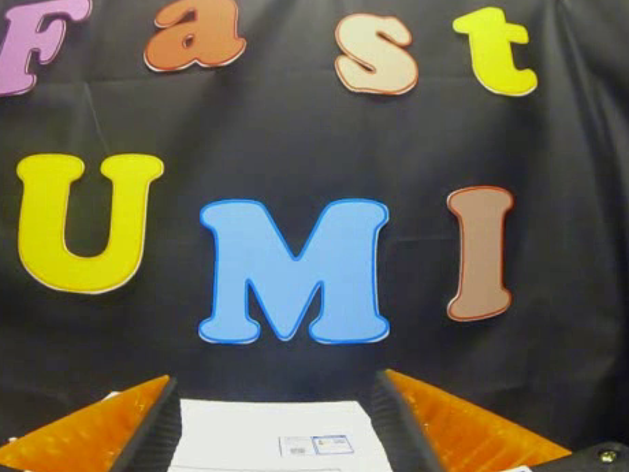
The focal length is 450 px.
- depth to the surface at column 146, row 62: 81.4 centimeters
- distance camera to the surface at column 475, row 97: 87.8 centimeters
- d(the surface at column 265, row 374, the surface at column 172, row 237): 31.7 centimeters
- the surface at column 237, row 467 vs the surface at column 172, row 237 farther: The surface at column 172, row 237
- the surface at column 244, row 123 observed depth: 80.2 centimeters
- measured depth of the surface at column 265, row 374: 73.6 centimeters
